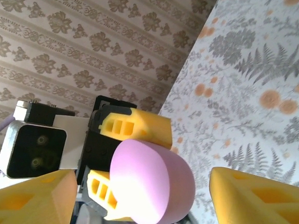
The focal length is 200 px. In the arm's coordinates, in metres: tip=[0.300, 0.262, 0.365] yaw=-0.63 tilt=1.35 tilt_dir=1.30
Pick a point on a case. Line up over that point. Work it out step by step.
Case: pixel (152, 183)
Going straight down, the gripper lands at: (147, 178)
Offset right in the picture ≈ 0.002 m
Offset up in the picture ≈ -0.002 m
Picture right, in the arm's axes = (cos(yaw), sin(yaw)) = (cos(-0.63), sin(-0.63)) = (0.808, -0.589)
Picture up, in the arm's axes = (-sin(yaw), cos(yaw)) = (0.589, 0.808)
Move = offset right × picture right + offset up × picture up = 0.002 × (0.808, -0.589) + (-0.002) × (0.589, 0.808) = (0.000, -0.003) m
Goal = tip + move = (0.300, 0.262) + (0.000, -0.003) = (0.300, 0.259) m
Length of the move = √(0.000² + (-0.003)²) = 0.003 m
Lined up to begin with (within 0.02 m)? 0.003 < 0.02, so yes
